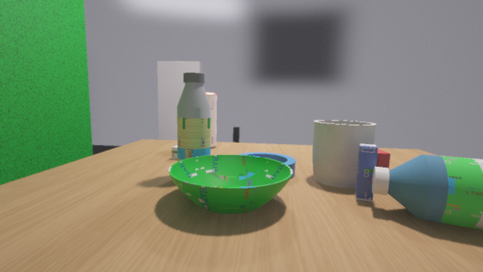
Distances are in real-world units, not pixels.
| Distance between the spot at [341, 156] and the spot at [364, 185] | 5.2 centimetres |
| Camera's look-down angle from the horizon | 8 degrees |
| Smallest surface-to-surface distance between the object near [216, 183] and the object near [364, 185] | 8.3 centimetres |
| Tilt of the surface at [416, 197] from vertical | 8 degrees |
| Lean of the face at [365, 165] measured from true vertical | 0 degrees |
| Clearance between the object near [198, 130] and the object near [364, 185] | 20.2 centimetres |
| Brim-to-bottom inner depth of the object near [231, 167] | 3.6 centimetres |
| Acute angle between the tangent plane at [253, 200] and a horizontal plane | 51 degrees |
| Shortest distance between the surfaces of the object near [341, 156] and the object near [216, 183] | 7.2 centimetres |
